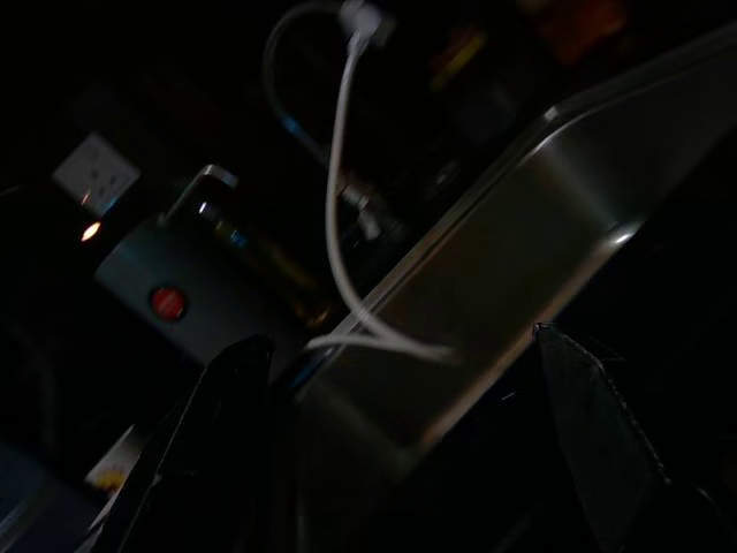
Estimate the camera's range to point (548, 328).
Answer:
Close to 10.1 centimeters.
Find the depth of point (31, 523).
Answer:
Depth: 52.8 centimeters.
I want to know how far point (169, 257) is from the camera.
Answer:
Depth: 52.2 centimeters.
For my depth test, please say which of point (621, 161) and point (112, 206) is the farther object.
Answer:
Point (112, 206), it's more distant.
How far is point (112, 206) away from point (169, 257)?
Answer:
Approximately 19.4 centimeters.
Report the depth value at point (480, 341).
Answer:
Somewhere near 59.5 centimeters.
